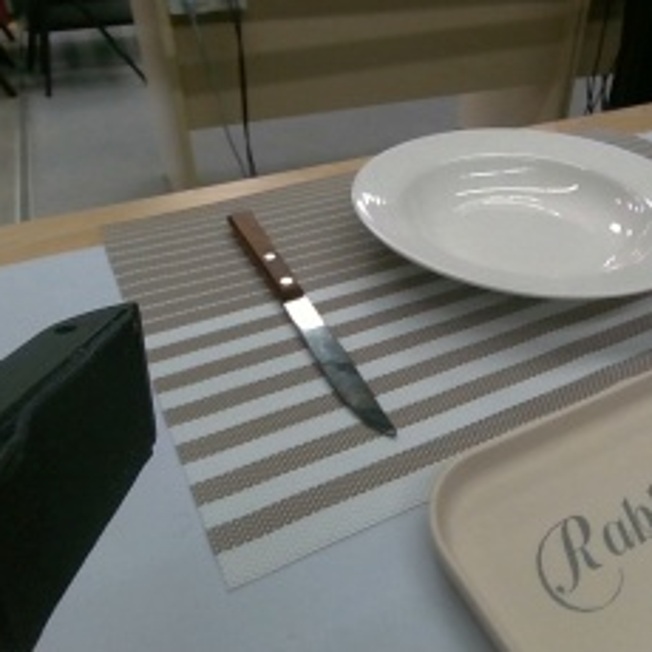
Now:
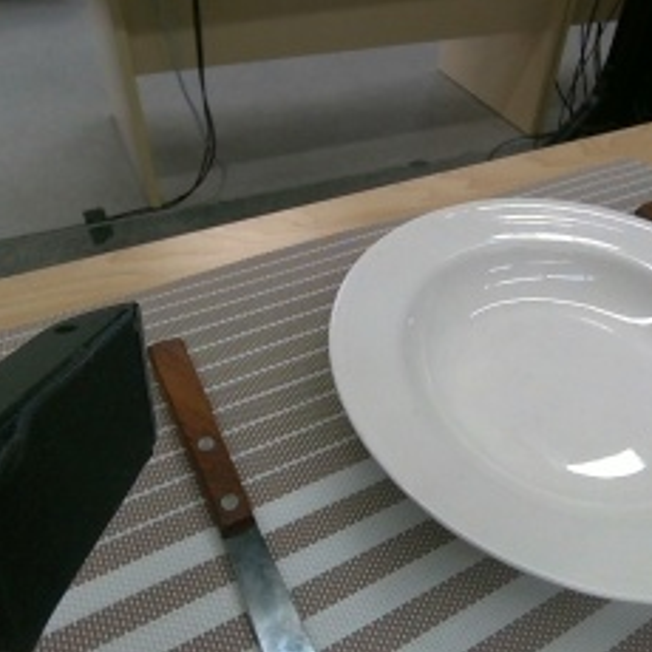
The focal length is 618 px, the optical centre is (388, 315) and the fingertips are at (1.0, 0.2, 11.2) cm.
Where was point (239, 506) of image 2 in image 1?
[294, 282]
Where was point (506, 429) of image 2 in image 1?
[479, 254]
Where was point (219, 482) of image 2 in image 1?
[278, 272]
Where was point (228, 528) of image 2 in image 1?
[285, 296]
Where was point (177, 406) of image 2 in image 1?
[250, 242]
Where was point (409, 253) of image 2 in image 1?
[406, 159]
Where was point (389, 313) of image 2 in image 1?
[394, 187]
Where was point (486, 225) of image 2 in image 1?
[462, 147]
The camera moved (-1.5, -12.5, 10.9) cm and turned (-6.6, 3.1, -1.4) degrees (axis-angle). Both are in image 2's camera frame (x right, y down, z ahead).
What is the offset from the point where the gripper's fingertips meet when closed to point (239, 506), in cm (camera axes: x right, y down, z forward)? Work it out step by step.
In image 1: (294, 282)
Lens distortion: small
With the camera's turn undone = (294, 282) rotated by (6.6, -3.1, 1.4) degrees = (260, 206)
Shift in y = 206 - 506 = -300 px
Pixels from centre = 206 - 315 = -109 px
Depth = (focal length · move down - pixels from centre · move ahead) / shift = (618 · (-12.5) - (-109) · 10.9) / (-300) = (-7725 - (-1188.1)) / (-300) = -6536.9 / (-300) = 21.8 cm
Right of the camera = (x - centre x) · depth / focal length = (239 - 388) · 21.8 / 618 = -5.3 cm
Down from the camera = (y - centre y) · depth / focal length = (506 - 315) · 21.8 / 618 = 6.7 cm
From the fingertips = (right, down, depth) - fingertips = (-5.3, 6.7, 21.8) - (1.0, 0.2, 11.2) = (-6.3, 6.5, 10.6) cm
Is that point where the fingertips would close? no
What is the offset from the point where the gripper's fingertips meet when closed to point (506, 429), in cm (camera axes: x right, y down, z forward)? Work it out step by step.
In image 1: (479, 254)
Lens distortion: small
With the camera's turn undone = (479, 254) rotated by (6.6, -3.1, 1.4) degrees = (449, 183)
Shift in y = 183 - 429 = -246 px
Pixels from centre = 183 - 315 = -132 px
Depth = (focal length · move down - pixels from centre · move ahead) / shift = (618 · (-12.5) - (-132) · 10.9) / (-246) = (-7725 - (-1438.8)) / (-246) = -6286.2 / (-246) = 25.6 cm
Right of the camera = (x - centre x) · depth / focal length = (506 - 388) · 25.6 / 618 = 4.9 cm
Down from the camera = (y - centre y) · depth / focal length = (429 - 315) · 25.6 / 618 = 4.7 cm
From the fingertips = (right, down, depth) - fingertips = (4.9, 4.7, 25.6) - (1.0, 0.2, 11.2) = (3.9, 4.5, 14.4) cm
Is that point where the fingertips would close? no
